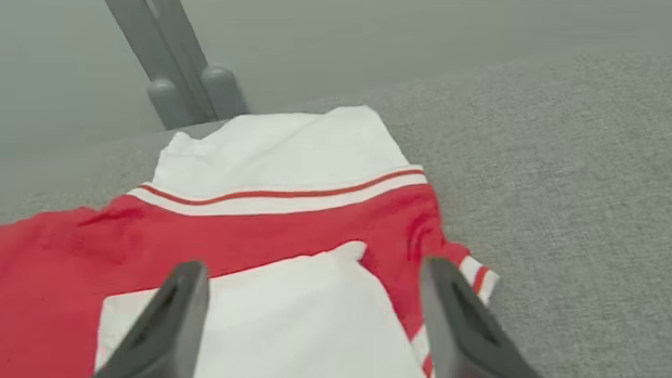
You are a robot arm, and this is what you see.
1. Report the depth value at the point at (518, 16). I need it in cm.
Roughly 60.9 cm.
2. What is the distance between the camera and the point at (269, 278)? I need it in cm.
That's 22.9 cm.
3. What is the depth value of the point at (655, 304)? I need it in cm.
Maybe 20.9 cm.
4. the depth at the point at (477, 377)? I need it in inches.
I'd estimate 3.1 in.
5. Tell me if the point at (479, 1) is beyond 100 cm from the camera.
No.
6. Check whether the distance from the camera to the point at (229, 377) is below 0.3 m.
Yes.
